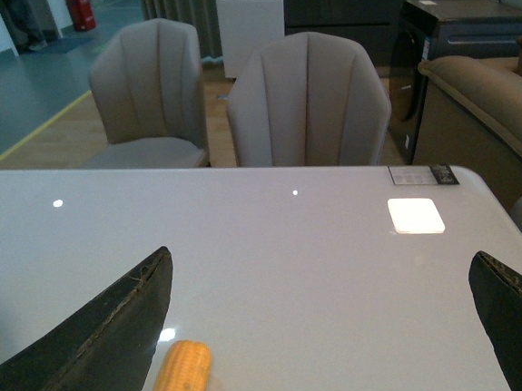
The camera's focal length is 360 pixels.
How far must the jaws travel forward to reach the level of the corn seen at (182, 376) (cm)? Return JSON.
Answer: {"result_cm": 15}
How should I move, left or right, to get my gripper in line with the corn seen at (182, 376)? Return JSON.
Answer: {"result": "left"}
